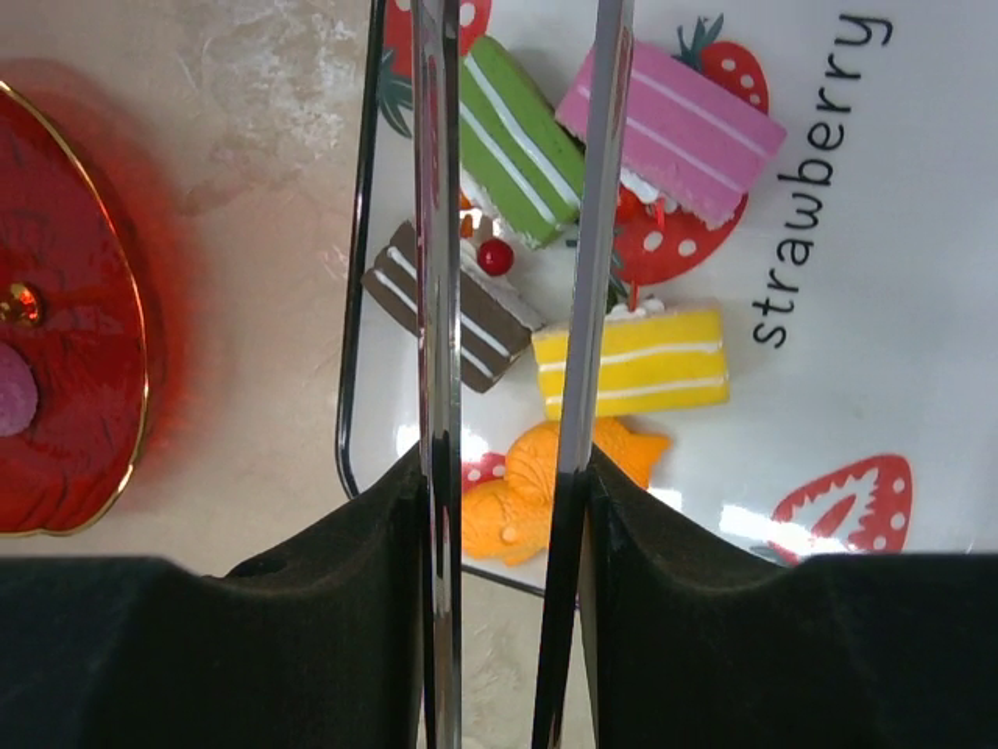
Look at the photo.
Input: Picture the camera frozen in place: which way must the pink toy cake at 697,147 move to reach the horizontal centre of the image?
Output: left
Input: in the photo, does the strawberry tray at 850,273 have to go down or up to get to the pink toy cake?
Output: up
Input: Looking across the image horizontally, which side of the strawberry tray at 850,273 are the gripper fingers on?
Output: left
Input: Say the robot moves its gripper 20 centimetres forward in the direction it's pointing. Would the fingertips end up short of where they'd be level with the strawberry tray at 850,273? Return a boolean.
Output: False
